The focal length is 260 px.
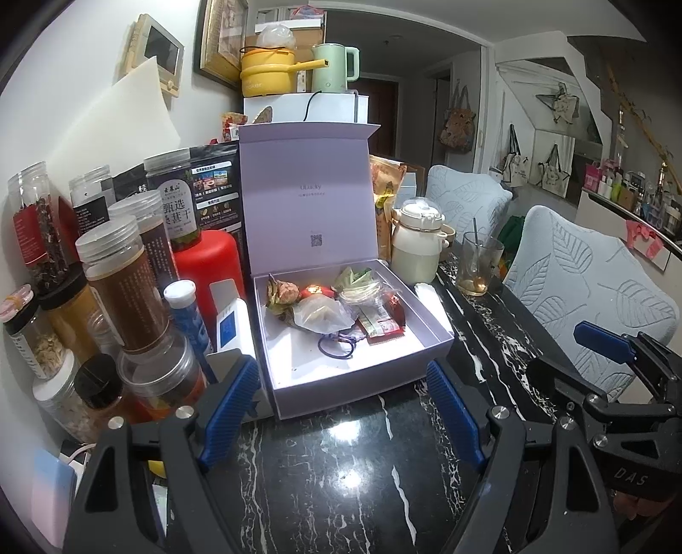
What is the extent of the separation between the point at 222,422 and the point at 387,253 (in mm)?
446

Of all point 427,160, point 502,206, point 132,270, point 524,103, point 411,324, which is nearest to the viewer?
point 132,270

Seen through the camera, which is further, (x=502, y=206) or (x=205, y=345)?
(x=502, y=206)

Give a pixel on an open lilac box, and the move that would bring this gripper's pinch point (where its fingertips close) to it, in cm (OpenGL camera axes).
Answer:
[362, 385], offset (2.5, -7.3, -14.6)

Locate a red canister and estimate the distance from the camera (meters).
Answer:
(209,264), 0.273 meters

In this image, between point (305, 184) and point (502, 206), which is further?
point (502, 206)

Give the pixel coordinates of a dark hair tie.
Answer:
[337, 345]

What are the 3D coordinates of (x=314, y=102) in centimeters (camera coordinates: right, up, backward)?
(-10.1, 74.1, -84.9)

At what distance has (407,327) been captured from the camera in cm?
39.5

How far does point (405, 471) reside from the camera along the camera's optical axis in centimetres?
21.3

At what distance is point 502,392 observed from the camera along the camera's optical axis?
0.941 feet

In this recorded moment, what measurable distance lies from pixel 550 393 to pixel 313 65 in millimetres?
1078

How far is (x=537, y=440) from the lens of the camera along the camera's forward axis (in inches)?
2.20

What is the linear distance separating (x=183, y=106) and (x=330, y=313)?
681 millimetres

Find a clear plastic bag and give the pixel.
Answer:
(322,315)

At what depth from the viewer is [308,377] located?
1.028 feet

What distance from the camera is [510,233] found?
1758 mm

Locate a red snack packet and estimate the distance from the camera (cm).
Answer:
(380, 326), 38.4 cm

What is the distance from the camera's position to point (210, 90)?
2.060 feet

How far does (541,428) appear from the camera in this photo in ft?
0.199

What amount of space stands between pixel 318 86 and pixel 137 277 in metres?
1.066

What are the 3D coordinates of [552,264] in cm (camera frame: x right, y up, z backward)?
(46.8, 5.4, -43.3)
